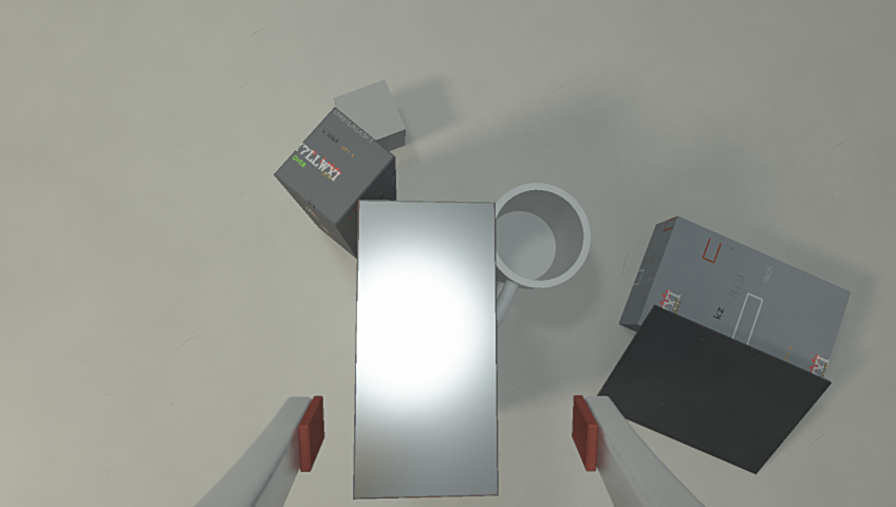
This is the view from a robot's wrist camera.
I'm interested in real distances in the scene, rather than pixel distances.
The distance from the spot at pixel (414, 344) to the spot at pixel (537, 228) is 220mm.
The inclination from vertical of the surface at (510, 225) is 90°.
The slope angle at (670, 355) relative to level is 31°.
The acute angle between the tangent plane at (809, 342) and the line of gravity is 90°.
